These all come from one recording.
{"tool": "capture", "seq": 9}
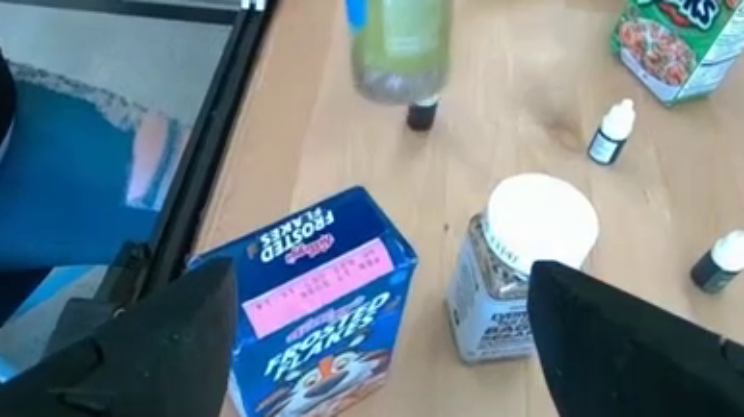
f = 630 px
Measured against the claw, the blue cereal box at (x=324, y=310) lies left.
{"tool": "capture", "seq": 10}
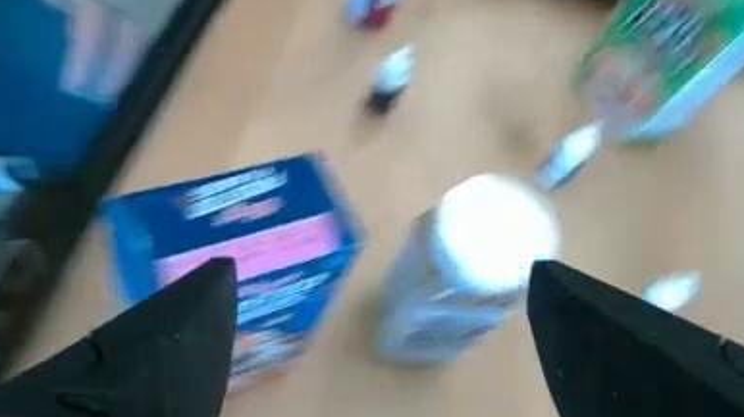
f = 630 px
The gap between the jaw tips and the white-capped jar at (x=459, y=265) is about 5.2in.
